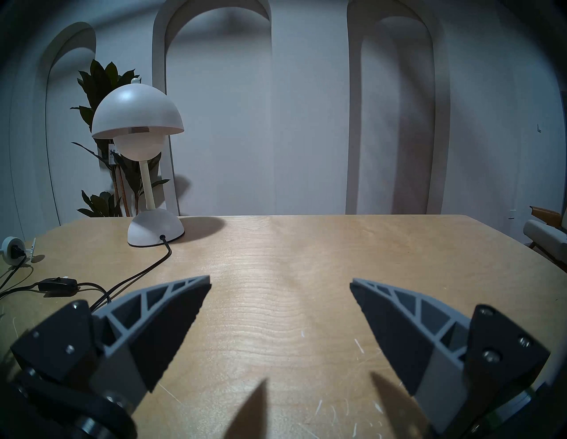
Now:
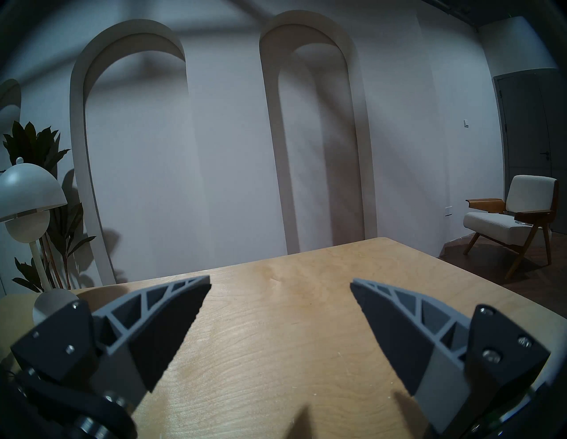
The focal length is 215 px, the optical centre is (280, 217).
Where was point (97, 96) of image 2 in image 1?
[179, 46]
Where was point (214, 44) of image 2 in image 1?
[301, 5]
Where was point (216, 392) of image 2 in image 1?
[343, 296]
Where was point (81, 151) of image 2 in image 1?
hidden
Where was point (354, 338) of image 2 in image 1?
[455, 277]
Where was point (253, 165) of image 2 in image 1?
[326, 130]
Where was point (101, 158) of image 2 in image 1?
[180, 107]
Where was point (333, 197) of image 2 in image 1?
[400, 176]
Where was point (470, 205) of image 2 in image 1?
[533, 213]
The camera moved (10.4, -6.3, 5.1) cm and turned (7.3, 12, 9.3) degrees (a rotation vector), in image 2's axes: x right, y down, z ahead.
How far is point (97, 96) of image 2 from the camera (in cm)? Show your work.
Match in image 1: (179, 46)
Lens distortion: too large to triangulate
Estimated depth ≈ 128.1 cm
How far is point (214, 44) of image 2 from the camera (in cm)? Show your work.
Match in image 1: (301, 5)
Lens distortion: too large to triangulate
Estimated depth ≈ 129.7 cm
